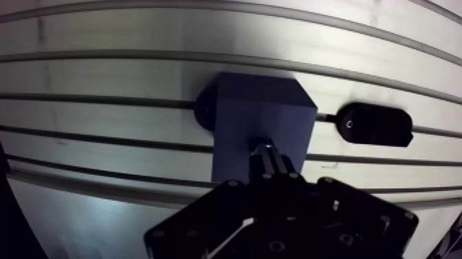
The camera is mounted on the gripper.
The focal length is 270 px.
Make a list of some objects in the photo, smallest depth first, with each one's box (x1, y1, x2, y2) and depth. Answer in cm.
- dark blue box: [212, 73, 317, 183], 18.6 cm
- dark blue round object: [194, 85, 218, 132], 25.1 cm
- black plastic device: [327, 103, 413, 147], 25.3 cm

